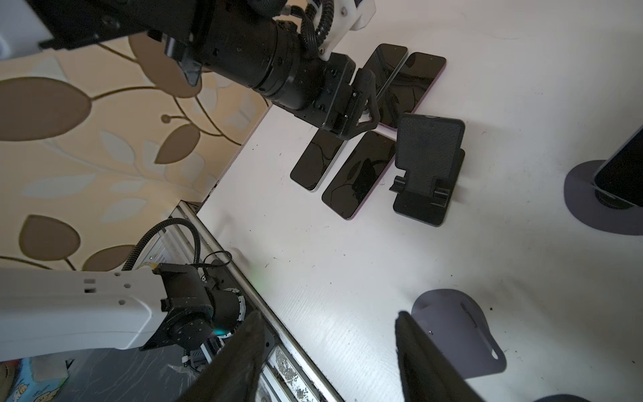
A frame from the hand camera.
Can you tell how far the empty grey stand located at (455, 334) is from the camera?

19.5 cm

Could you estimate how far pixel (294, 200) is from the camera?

42.4 cm

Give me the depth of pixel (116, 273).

25.0 cm

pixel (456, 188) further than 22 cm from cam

yes

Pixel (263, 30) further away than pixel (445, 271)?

no

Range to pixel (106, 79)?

38.4 cm

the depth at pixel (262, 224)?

43.6 cm

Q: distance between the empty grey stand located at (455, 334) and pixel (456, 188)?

18.6 cm

